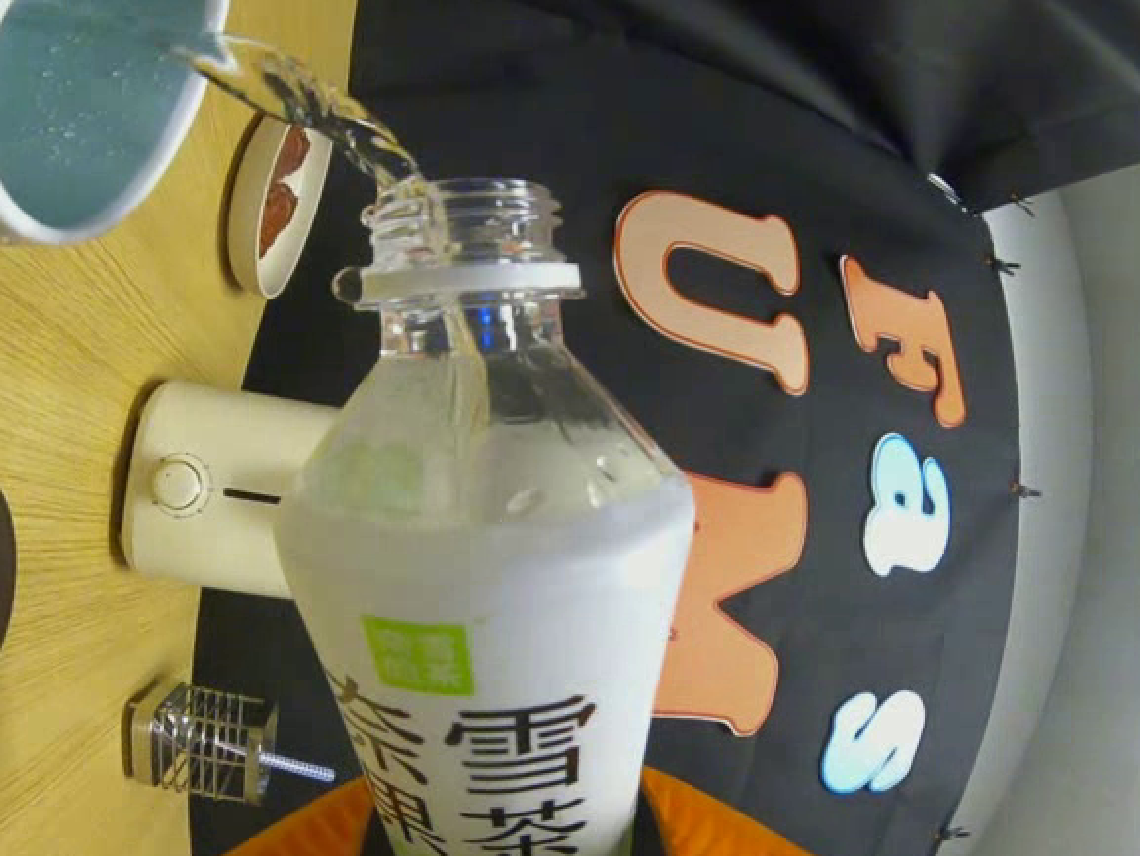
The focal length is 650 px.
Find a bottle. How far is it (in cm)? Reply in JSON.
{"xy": [488, 507], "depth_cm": 7.0}
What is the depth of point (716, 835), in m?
0.10
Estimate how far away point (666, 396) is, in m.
0.67
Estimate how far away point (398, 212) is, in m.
0.08
